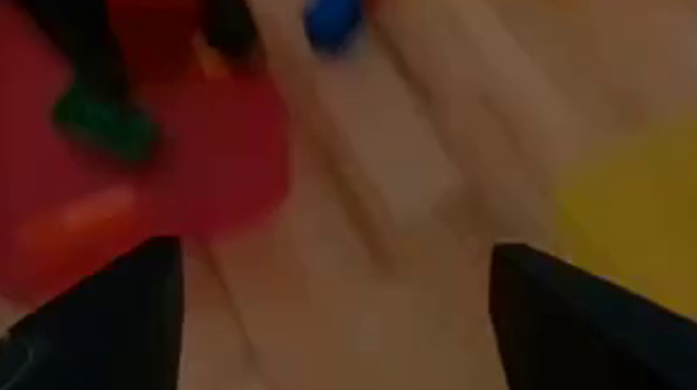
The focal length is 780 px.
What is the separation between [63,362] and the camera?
6.8 cm

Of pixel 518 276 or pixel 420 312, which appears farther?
pixel 420 312

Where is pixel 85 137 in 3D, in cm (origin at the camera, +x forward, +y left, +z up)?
(42.7, 15.0, 3.2)

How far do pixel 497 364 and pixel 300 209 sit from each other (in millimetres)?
125

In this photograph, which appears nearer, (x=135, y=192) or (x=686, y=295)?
(x=686, y=295)

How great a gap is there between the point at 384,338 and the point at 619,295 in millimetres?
292

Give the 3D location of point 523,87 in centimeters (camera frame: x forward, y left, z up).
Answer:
(43.3, -9.4, 6.0)

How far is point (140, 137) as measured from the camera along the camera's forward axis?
1.368 ft

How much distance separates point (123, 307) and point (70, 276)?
0.335 meters

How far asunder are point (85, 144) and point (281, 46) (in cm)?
13.0

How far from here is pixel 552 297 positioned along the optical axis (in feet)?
0.292

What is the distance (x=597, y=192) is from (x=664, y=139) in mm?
36

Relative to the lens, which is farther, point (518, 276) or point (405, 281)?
point (405, 281)

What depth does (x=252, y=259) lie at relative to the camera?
0.402 m

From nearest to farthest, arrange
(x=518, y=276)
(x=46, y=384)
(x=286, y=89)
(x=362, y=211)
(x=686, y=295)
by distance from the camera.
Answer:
(x=46, y=384), (x=518, y=276), (x=686, y=295), (x=362, y=211), (x=286, y=89)

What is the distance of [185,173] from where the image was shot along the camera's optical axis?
422 mm

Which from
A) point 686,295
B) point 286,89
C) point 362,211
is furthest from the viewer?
point 286,89

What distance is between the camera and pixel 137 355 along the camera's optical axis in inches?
3.14

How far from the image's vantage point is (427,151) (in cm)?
42.0

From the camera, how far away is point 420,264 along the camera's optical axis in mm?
392

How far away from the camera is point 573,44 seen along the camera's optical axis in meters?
0.442

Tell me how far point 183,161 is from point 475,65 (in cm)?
17.3

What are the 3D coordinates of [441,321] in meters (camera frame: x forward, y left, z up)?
(0.377, -0.043, -0.059)
